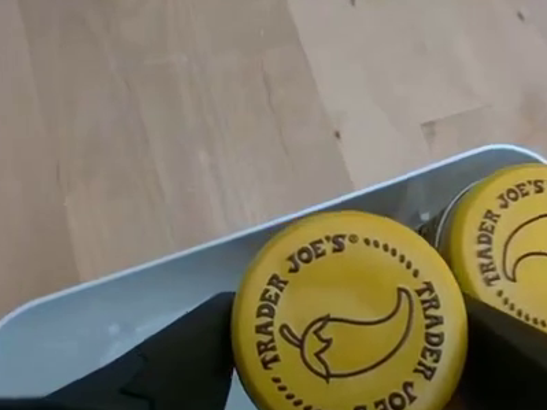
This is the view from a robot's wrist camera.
Question: Depth reading at the lid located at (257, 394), in centimetres?
Answer: Around 8.4 cm.

Question: Is the lid sitting left or right of the fingertips?
Answer: For the lid, it's left.

